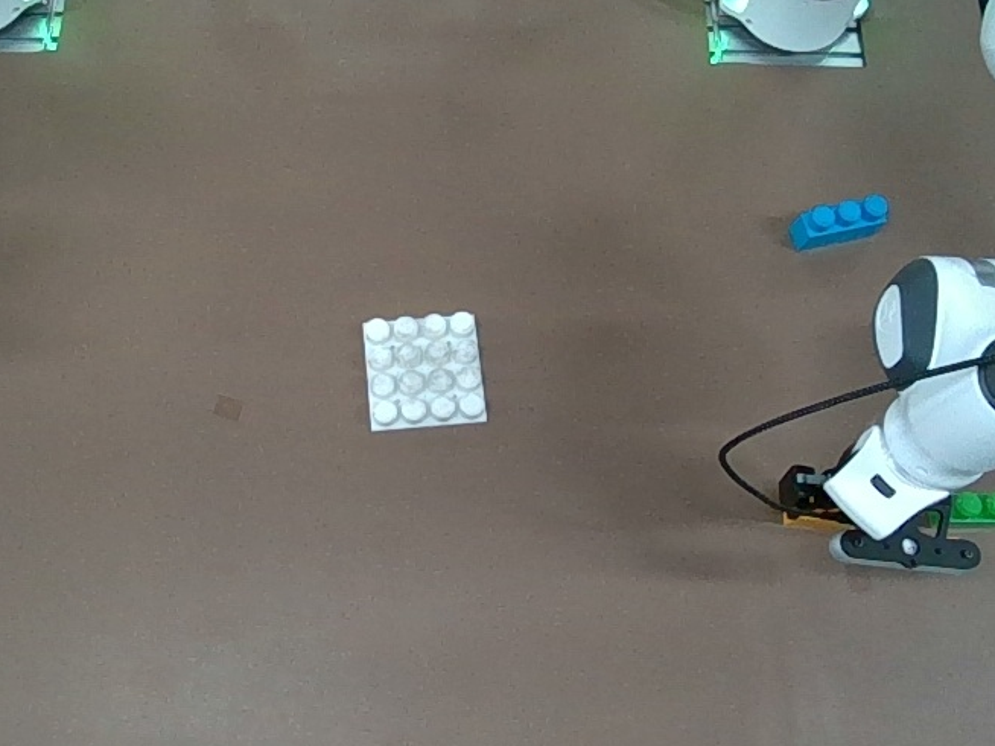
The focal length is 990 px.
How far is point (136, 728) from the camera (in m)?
0.999
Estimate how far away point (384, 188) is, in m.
1.201
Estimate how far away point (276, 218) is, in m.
1.190
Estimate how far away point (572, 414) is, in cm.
110.7
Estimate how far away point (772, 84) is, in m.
1.241
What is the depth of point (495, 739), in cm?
99.7
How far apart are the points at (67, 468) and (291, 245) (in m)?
0.361
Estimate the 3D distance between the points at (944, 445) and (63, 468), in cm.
84.4
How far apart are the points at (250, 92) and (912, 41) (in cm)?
84.3
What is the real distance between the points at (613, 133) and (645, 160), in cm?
5.5
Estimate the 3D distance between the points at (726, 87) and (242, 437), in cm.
74.1
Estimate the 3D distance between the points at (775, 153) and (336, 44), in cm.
55.8
